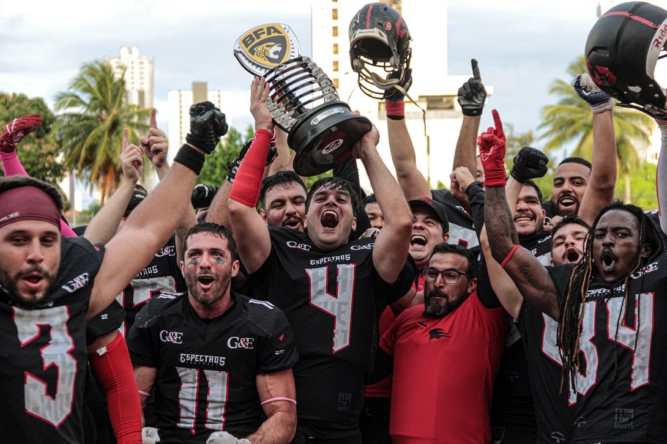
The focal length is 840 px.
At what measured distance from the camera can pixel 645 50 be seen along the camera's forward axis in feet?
12.9

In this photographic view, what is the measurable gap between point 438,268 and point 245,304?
126cm

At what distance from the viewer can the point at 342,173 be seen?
6035 mm

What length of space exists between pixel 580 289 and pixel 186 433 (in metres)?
2.20

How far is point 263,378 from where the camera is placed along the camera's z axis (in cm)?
447

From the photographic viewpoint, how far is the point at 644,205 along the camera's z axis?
42.4m

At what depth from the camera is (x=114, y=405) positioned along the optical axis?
3.81 meters

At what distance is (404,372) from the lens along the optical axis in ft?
16.3

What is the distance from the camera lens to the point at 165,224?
359 cm

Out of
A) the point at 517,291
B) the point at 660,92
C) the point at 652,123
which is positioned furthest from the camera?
the point at 652,123

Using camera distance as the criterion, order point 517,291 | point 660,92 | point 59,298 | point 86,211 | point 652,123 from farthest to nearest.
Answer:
point 86,211
point 652,123
point 517,291
point 660,92
point 59,298

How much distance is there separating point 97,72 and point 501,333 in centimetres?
4325

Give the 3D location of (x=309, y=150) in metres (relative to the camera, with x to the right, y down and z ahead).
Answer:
(-0.13, -0.39, 4.59)

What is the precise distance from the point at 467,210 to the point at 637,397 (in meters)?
2.80

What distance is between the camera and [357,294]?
488 centimetres

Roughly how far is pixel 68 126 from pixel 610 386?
143ft

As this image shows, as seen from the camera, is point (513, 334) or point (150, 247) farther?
point (513, 334)

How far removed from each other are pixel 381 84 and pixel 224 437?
2.47 metres

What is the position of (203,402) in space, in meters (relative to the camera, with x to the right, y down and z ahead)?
(-0.68, 0.95, 4.41)

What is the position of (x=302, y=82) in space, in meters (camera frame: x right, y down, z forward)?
(-0.18, -0.81, 4.89)

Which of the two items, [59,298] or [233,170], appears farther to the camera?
[233,170]

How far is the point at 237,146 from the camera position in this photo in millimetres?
32125

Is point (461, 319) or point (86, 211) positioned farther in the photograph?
point (86, 211)
